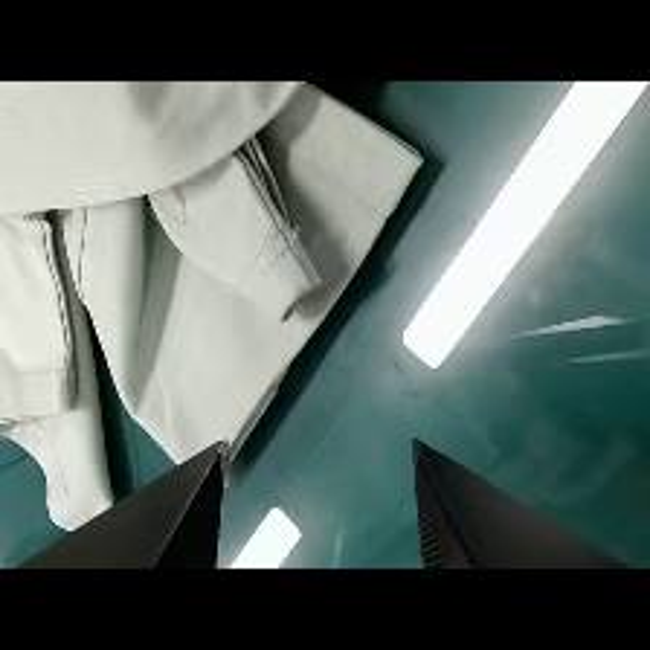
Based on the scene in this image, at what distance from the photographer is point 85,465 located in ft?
1.010

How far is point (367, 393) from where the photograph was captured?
21.8 cm

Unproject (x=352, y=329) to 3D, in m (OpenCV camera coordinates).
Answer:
(0.023, -0.010, 0.216)

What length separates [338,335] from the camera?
8.68 inches

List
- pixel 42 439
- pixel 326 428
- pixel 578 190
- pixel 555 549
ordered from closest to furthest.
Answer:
pixel 555 549 < pixel 578 190 < pixel 326 428 < pixel 42 439

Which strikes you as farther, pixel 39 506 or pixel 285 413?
pixel 39 506

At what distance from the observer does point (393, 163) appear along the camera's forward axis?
0.186 m

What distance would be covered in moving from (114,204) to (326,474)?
122 mm

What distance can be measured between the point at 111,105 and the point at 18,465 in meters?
0.236

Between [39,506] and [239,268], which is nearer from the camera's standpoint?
[239,268]

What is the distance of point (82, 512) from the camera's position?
1.049 ft

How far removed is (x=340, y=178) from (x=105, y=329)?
0.376ft

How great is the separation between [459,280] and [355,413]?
58mm

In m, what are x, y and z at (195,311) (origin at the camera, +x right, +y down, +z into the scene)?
(-0.032, -0.018, 0.243)

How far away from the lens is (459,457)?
0.202 m

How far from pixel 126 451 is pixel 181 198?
136 mm

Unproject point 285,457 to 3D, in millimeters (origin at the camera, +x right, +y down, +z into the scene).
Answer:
(1, 36, 247)

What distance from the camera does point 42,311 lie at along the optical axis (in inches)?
11.96

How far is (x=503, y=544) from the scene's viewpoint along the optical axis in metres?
0.119

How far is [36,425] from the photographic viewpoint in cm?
33.4

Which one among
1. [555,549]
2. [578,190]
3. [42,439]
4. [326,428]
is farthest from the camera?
[42,439]

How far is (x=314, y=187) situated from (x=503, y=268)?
6.1 cm
